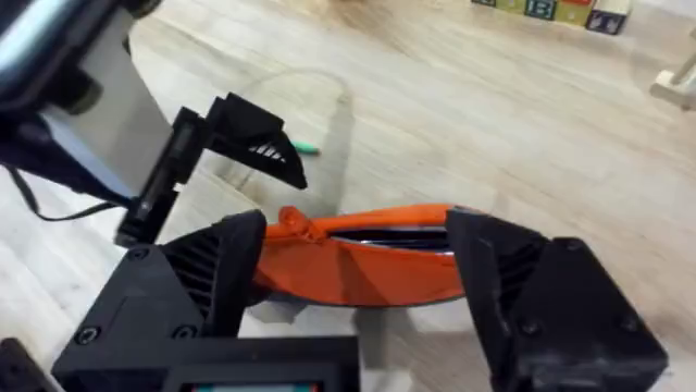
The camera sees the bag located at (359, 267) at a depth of 12.3 inches.
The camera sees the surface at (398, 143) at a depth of 16.3 inches.
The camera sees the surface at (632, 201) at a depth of 13.3 inches.
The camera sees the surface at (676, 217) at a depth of 12.8 inches.
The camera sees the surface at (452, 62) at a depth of 16.7 inches.
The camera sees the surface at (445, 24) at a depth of 17.4 inches.
